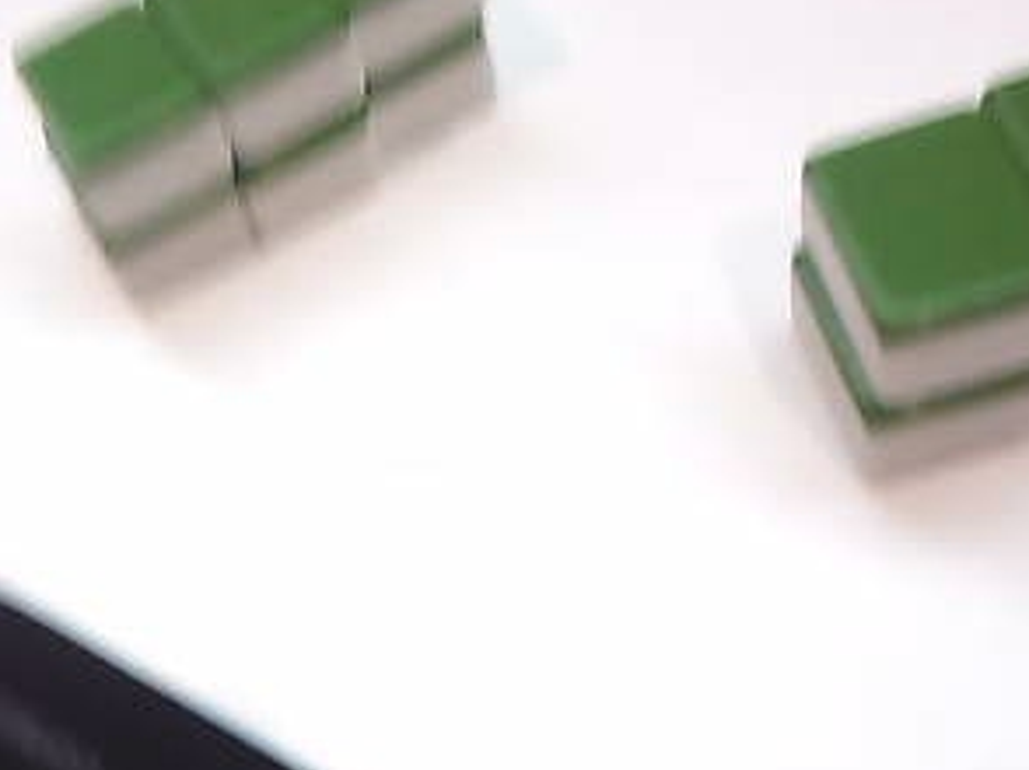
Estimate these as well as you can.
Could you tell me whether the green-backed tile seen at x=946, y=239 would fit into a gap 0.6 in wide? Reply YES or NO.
NO.

